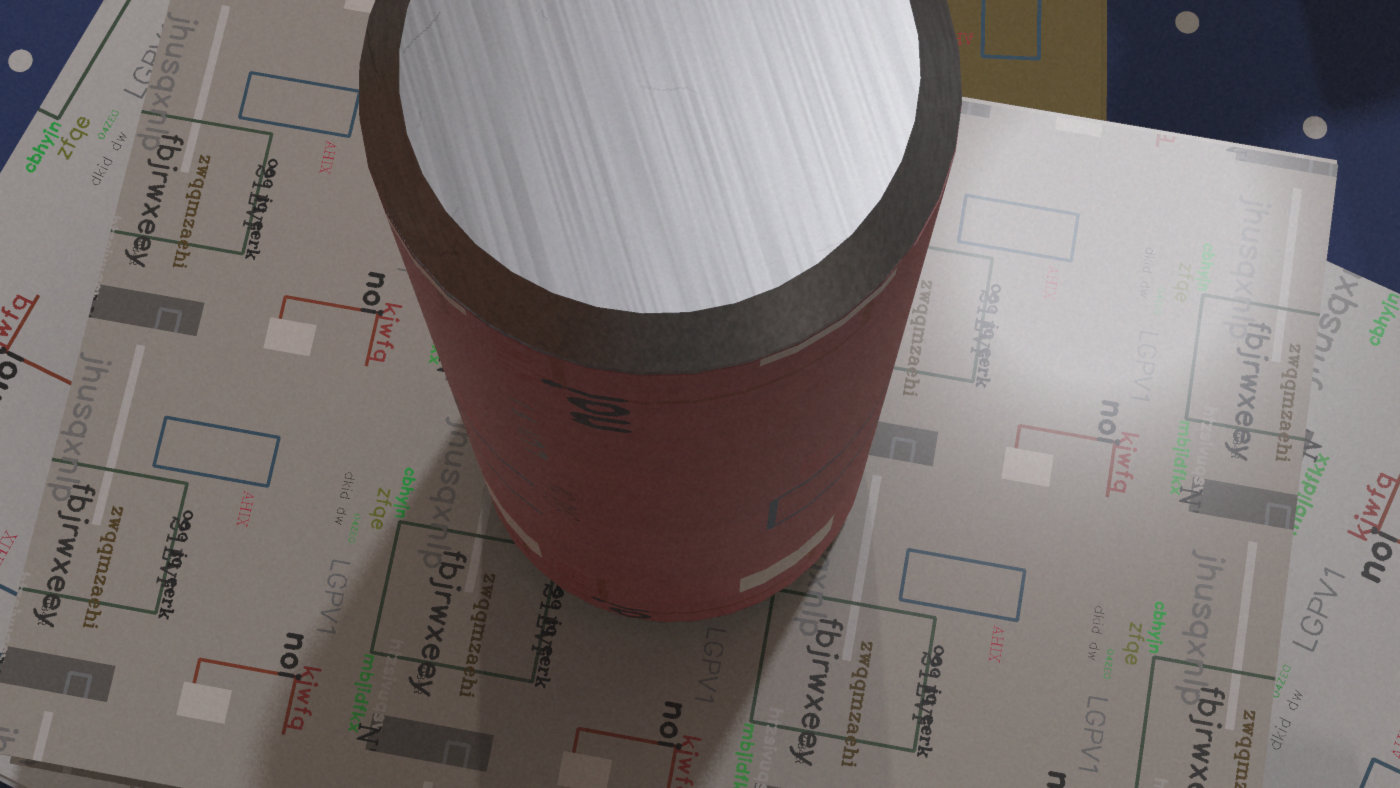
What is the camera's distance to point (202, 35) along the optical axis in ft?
1.171

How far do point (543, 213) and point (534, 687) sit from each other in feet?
0.446

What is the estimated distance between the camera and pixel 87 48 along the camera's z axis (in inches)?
16.16

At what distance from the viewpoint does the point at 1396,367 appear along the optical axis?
396 mm

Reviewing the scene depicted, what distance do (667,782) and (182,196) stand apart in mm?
108

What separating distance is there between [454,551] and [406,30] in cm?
13.6

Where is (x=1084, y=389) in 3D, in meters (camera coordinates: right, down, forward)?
(0.054, -0.001, 0.343)

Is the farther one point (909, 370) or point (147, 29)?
point (147, 29)

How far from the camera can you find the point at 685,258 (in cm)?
20.7

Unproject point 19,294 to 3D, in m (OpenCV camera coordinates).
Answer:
(-0.111, -0.016, 0.399)

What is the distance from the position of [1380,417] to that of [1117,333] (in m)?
0.071

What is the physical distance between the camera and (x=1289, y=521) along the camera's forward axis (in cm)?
33.8

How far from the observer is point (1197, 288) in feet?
1.139

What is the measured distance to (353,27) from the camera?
35.7cm

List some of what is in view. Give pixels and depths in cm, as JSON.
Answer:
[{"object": "can", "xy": [664, 265], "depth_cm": 20.7}]

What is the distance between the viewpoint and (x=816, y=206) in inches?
8.21

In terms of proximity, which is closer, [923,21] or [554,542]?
[923,21]

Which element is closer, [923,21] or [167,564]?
[923,21]
